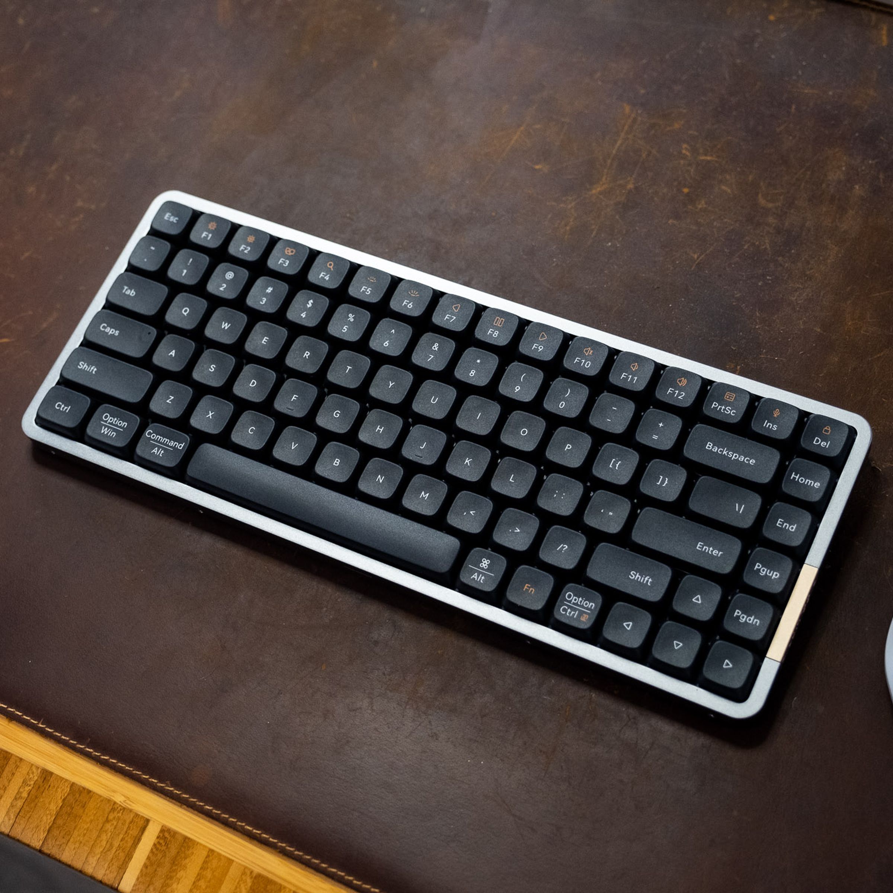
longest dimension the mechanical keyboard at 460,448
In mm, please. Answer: 306 millimeters.
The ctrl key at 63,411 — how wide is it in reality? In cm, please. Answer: 2.2 centimeters.
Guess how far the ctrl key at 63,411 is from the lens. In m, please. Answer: 0.581 meters.
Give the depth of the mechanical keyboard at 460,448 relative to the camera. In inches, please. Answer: 21.9 inches.
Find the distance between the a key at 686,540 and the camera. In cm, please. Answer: 53.5 centimeters.
